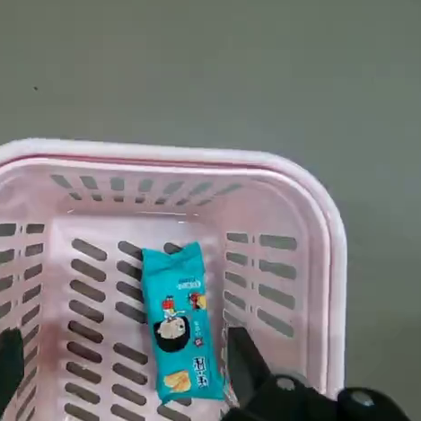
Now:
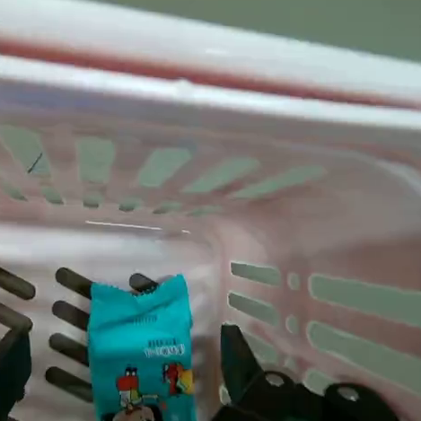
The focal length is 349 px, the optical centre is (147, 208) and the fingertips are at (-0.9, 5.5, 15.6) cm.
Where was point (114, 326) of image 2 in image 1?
[158, 272]
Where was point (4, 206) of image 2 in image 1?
[88, 204]
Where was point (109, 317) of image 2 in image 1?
[155, 267]
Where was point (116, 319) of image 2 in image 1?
[159, 268]
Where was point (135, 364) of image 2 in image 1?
[172, 293]
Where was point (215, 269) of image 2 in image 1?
[217, 237]
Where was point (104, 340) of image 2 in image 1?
[152, 281]
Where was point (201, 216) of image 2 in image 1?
[204, 205]
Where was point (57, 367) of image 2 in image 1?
[123, 302]
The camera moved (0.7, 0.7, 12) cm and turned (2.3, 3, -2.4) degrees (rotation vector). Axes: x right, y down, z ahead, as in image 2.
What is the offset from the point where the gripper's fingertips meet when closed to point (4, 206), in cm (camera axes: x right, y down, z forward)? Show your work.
In image 1: (88, 204)
Lens distortion: small
Corrected for the turn = (88, 204) rotated by (-2.3, -3, 2.4) degrees = (69, 215)
Parallax in x = 69 − 4 = 65 px
Pixels from centre = 69 − 147 = -78 px
Depth = (focal length × move right − pixels from centre × move ahead) ÷ parallax = (349 × 0.7 − (-78) × 12) ÷ 65 = (244.3 − (-936)) ÷ 65 = 1180.3 ÷ 65 = 18.2 cm
Right of the camera = (x − centre x) × depth ÷ focal length = (4 − 147) × 18.2 ÷ 349 = -7.5 cm
Down from the camera = (y − centre y) × depth ÷ focal length = (206 − 208) × 18.2 ÷ 349 = -0.1 cm
From the fingertips = (right, down, depth) − fingertips = (-7.5, -0.1, 18.2) − (-0.9, 5.5, 15.6) = (-6.6, -5.6, 2.6) cm
Would the fingertips close on that exact spot? no
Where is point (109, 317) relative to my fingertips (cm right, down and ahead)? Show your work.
In image 1: (155, 267)
Lens distortion: small
Corrected for the turn = (155, 267) rotated by (-2.3, -3, 2.4) degrees = (134, 281)
Parallax in y = 281 − 317 = -36 px
Pixels from centre = 281 − 208 = 73 px
Depth = (focal length × move down − pixels from centre × move ahead) ÷ parallax = (349 × 0.7 − 73 × 12) ÷ (-36) = (244.3 − 876) ÷ (-36) = -631.7 ÷ (-36) = 17.5 cm
Right of the camera = (x − centre x) × depth ÷ focal length = (109 − 147) × 17.5 ÷ 349 = -1.9 cm
Down from the camera = (y − centre y) × depth ÷ focal length = (317 − 208) × 17.5 ÷ 349 = 5.5 cm
From the fingertips = (right, down, depth) − fingertips = (-1.9, 5.5, 17.5) − (-0.9, 5.5, 15.6) = (-1.0, 0.0, 1.9) cm
Would the fingertips close on that exact spot? no
